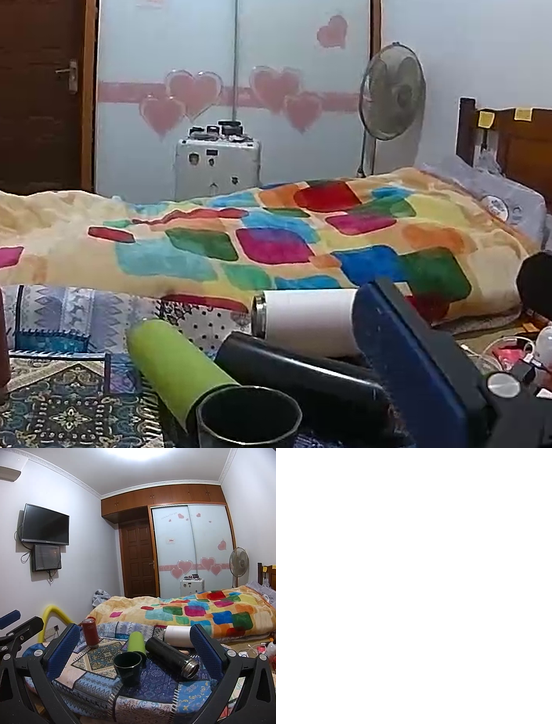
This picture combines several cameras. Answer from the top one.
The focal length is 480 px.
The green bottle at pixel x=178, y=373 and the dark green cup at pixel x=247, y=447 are 154 mm apart.
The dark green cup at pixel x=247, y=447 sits 288 mm from the camera.
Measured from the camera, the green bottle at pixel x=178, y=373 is 424 mm away.
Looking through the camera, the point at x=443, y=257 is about 1074 mm away.
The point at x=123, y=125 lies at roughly 2217 mm from the camera.
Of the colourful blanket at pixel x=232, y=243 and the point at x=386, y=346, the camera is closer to the point at x=386, y=346.
